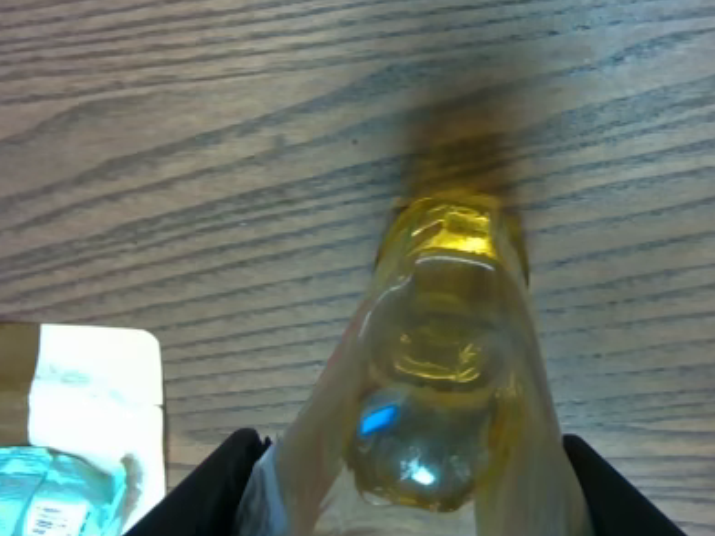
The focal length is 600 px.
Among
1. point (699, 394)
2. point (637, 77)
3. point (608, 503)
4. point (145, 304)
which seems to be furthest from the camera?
point (145, 304)

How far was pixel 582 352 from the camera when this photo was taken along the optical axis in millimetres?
183

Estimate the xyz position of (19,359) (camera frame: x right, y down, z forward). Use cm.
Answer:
(-12.0, 3.2, 22.7)

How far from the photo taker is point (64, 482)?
0.220m

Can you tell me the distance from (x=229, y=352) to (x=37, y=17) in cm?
12.3

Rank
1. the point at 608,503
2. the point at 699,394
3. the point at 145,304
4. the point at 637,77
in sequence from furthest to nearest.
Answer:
the point at 145,304 → the point at 699,394 → the point at 637,77 → the point at 608,503

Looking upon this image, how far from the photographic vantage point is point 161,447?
0.752 feet

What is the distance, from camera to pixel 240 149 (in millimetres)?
190

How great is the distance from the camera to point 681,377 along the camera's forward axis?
0.581 feet

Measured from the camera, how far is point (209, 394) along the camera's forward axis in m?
0.220

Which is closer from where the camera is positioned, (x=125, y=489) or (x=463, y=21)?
(x=463, y=21)

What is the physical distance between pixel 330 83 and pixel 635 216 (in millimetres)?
99

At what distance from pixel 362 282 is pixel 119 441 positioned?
11.0 centimetres

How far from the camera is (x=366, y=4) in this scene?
0.551 ft

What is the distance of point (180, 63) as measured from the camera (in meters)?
0.187

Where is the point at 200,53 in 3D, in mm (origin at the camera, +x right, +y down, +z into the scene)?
(-47, -65, 184)

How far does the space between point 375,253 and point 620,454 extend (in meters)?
0.105

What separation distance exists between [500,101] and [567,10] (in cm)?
3.1

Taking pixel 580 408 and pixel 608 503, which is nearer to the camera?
pixel 608 503

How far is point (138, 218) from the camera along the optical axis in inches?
8.11

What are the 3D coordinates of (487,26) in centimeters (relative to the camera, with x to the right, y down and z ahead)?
(3.7, -6.8, 16.2)

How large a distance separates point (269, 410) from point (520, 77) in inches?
5.53
